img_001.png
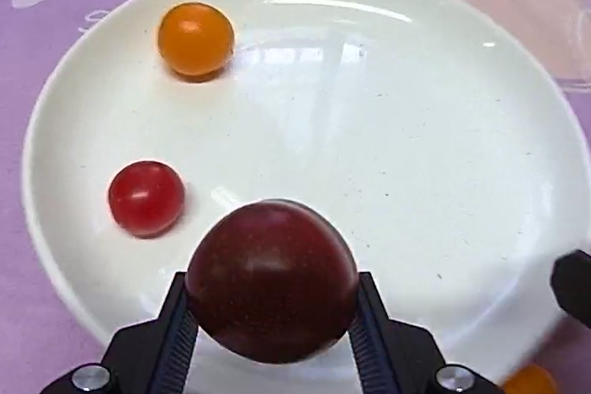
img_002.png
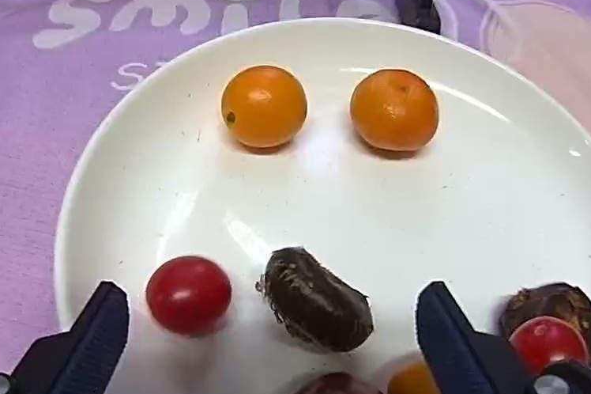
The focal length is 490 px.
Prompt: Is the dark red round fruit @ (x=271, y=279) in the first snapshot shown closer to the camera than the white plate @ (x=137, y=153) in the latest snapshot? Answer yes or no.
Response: yes

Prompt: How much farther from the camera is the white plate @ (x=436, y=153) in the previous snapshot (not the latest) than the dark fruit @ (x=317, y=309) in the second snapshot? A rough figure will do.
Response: 7 centimeters

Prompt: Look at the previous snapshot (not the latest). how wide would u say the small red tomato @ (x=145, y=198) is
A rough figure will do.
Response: 3 centimeters

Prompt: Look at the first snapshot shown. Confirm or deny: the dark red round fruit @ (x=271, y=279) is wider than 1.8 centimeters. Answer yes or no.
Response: yes

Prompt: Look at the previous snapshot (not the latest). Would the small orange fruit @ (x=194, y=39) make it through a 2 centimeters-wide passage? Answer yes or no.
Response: no

